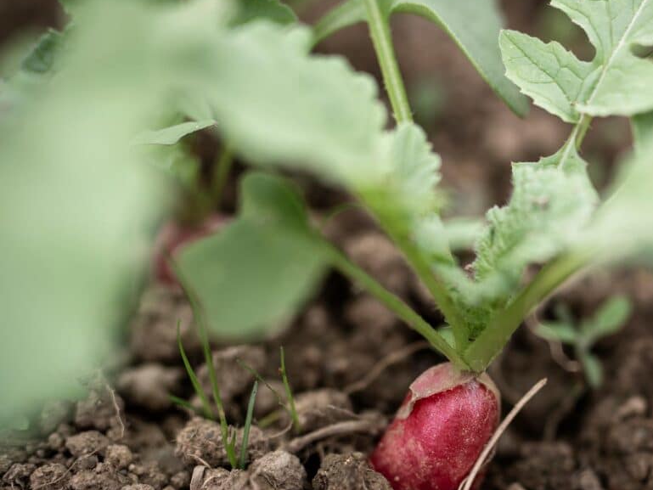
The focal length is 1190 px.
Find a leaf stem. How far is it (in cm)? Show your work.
Position in the image: (394, 303)
Opposite edges: (323, 245), (467, 366)
Apparent size = sqrt((467 - 323)^2 + (366 - 245)^2) = 188 px
Real size: about 3.6 cm
Distance from the camera = focal length * real size / apparent size = 1190 * 3.6 / 188 = 22.8 cm
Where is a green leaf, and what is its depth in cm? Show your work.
Position in the image: (294, 104)
Opposite edges: (209, 49), (390, 162)
Apparent size = sqrt((390 - 209)^2 + (162 - 49)^2) = 213 px
Real size: about 3.4 cm
Distance from the camera = focal length * real size / apparent size = 1190 * 3.4 / 213 = 19.0 cm
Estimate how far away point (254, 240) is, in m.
0.203
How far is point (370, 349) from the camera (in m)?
0.283
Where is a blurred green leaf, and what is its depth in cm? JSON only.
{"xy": [464, 14], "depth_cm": 27.5}
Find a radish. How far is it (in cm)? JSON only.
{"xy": [437, 439], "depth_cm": 23.7}
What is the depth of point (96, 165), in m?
0.183
